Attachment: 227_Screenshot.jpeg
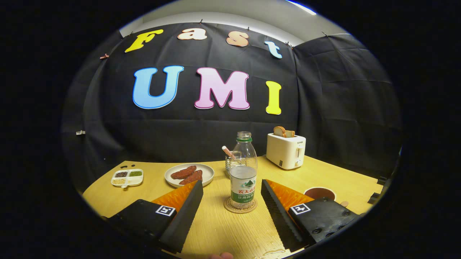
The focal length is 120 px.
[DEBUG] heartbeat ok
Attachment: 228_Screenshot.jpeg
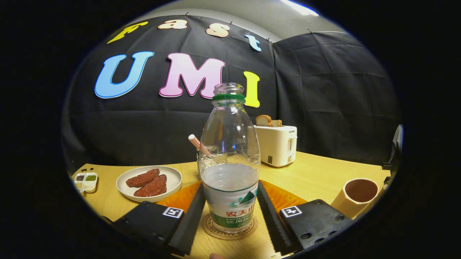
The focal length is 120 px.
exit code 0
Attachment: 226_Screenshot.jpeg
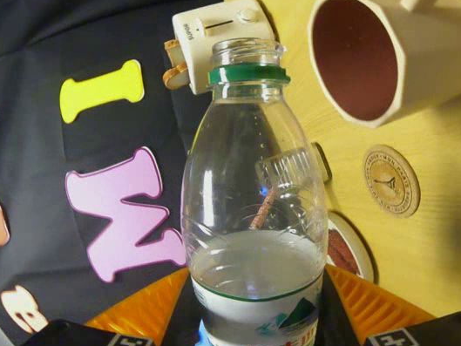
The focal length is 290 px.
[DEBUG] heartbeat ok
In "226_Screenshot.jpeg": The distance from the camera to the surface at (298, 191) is 99 mm.
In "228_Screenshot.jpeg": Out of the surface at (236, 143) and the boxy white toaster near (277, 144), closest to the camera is the surface at (236, 143).
